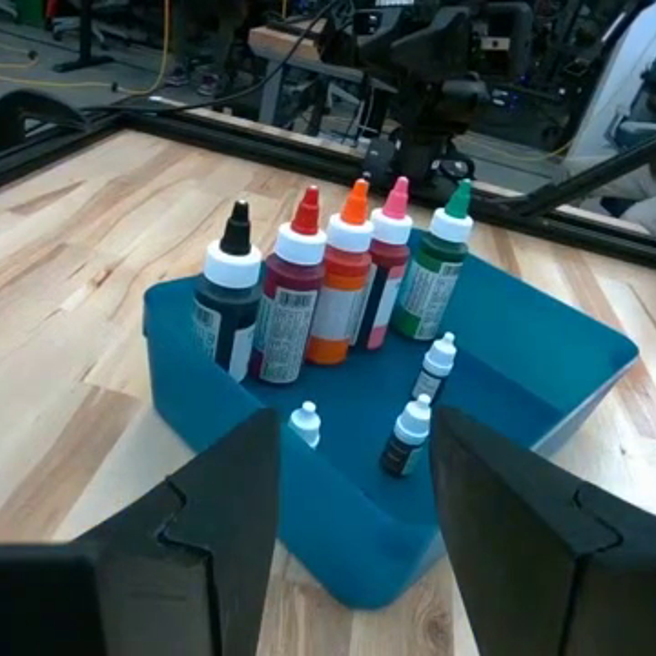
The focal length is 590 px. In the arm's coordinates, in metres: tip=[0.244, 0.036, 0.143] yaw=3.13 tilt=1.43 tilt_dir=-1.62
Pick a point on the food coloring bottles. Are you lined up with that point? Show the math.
Food coloring bottles: pixel (339, 283)
Where the gripper would land if lowered vertically: below the picture
Offset right in the picture ≈ 0.026 m
Offset up in the picture ≈ 0.243 m
Picture right, in the arm's axes = (cos(yaw), sin(yaw)) = (cos(3.13), sin(3.13)) = (-1.000, 0.012)
Picture up, in the arm's axes = (-sin(yaw), cos(yaw)) = (-0.012, -1.000)
Move = offset right · picture right + offset up · picture up = 0.026 · (-1.000, 0.012) + 0.243 · (-0.012, -1.000) = (-0.029, -0.243) m
Target = tip + move = (0.244, 0.036) + (-0.029, -0.243) = (0.215, -0.207) m
Length of the move = √((-0.029)² + (-0.243)²) = 0.245 m
Lined up (within 0.02 m)? 0.245 ≥ 0.02, so no
